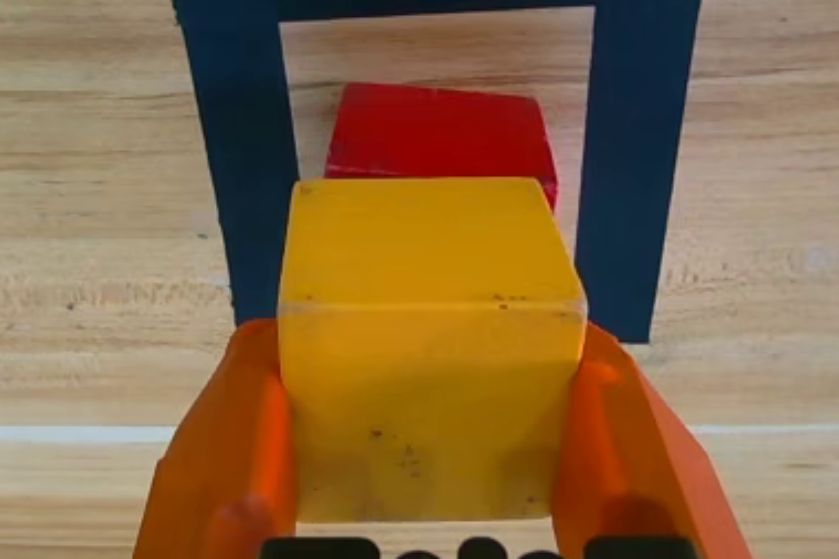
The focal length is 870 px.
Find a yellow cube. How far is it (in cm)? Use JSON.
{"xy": [431, 314], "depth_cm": 11.4}
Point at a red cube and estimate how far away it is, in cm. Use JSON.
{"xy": [396, 129], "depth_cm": 16.7}
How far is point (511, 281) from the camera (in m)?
0.12
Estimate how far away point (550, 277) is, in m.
0.12
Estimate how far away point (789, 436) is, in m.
0.23
